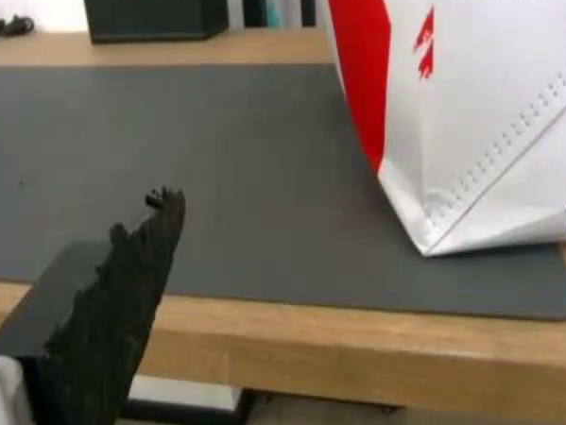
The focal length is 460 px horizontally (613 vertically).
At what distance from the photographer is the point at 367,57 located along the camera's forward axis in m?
0.233

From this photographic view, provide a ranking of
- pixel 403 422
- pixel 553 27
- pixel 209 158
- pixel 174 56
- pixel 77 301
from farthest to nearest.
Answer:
pixel 403 422 > pixel 174 56 > pixel 209 158 > pixel 553 27 > pixel 77 301

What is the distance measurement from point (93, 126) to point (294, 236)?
281 millimetres

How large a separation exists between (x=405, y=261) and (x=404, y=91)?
0.234 ft

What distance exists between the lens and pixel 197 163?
0.380 metres

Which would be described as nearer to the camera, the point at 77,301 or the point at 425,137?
the point at 77,301

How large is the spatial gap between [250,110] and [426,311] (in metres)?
0.305

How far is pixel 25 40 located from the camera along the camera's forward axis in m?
0.898

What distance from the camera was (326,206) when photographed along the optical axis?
1.014ft

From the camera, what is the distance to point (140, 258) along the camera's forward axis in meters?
0.106

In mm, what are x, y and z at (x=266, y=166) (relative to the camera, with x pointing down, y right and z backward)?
(-27, -12, -367)

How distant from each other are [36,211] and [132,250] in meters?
0.274

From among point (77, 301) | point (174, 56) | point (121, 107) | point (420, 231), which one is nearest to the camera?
point (77, 301)

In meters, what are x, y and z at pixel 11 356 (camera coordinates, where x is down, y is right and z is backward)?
(0.017, -0.042, -0.077)

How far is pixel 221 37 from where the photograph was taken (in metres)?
0.785

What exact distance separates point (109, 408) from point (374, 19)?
0.180m

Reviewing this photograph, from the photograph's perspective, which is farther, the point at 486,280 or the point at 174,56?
the point at 174,56

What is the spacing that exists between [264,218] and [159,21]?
22.12 inches

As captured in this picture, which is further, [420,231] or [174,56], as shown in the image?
[174,56]

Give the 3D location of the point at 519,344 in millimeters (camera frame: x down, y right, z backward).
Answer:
(44, 105, -193)

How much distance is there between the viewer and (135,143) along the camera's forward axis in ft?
1.407

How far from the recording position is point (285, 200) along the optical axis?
320 mm

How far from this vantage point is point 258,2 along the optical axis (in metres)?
0.979
